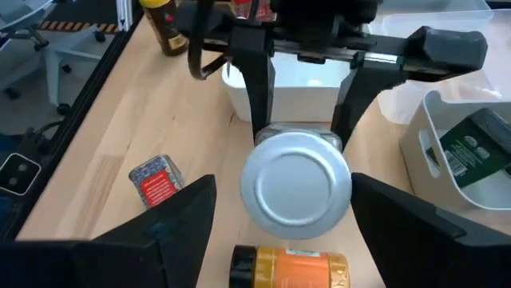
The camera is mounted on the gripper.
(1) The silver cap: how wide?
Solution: Looks like 1.7 inches.
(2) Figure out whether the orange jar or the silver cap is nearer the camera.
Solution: The silver cap, it seems.
